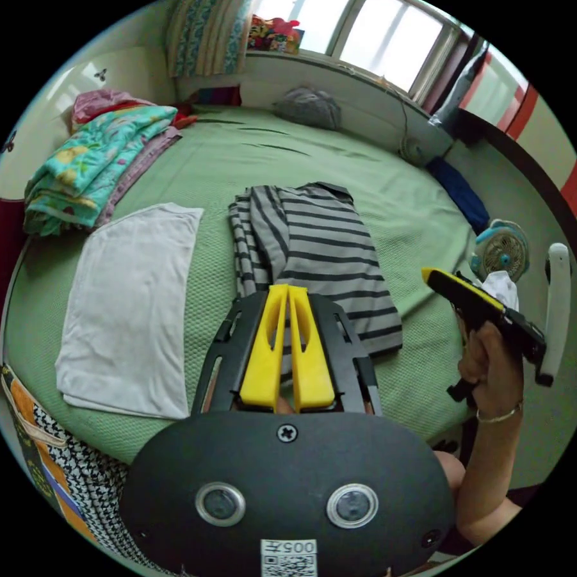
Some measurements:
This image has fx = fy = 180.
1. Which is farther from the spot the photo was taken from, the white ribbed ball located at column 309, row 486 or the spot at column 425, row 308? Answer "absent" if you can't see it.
absent
2. Point to the bed. Answer "absent" if you can't see it.
column 378, row 177
